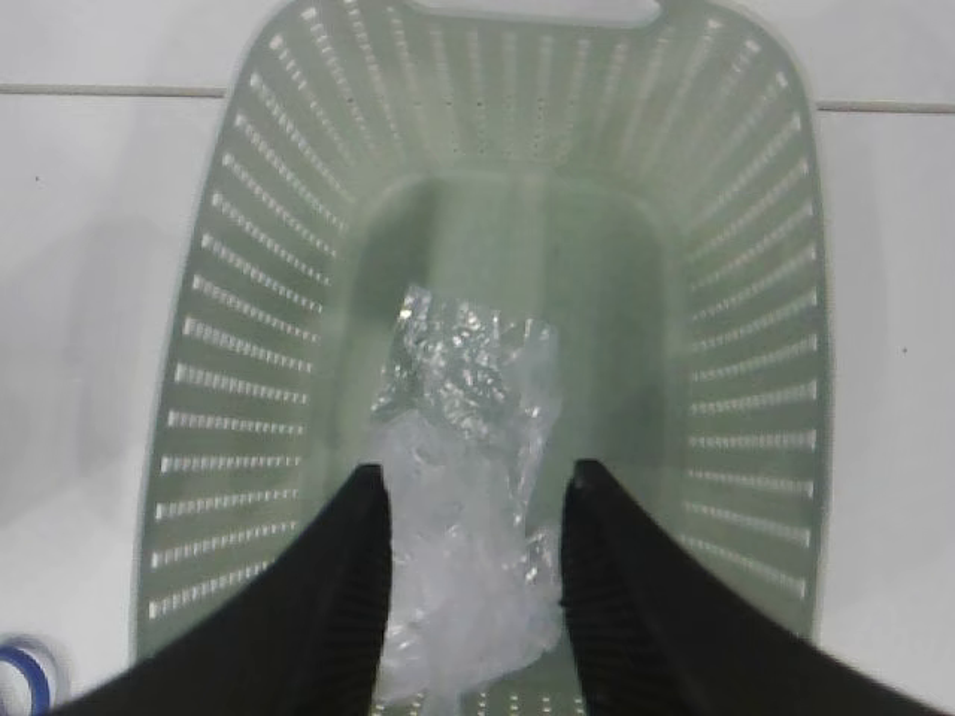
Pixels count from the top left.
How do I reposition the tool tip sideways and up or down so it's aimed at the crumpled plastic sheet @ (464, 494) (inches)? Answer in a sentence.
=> To center the crumpled plastic sheet @ (464, 494) on the tool axis, the gripper moves 0.0 inches left and 3.3 inches down.
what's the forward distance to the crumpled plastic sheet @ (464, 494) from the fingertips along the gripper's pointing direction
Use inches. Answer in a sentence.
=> To be level with the crumpled plastic sheet @ (464, 494), the gripper must still advance 4.3 inches.
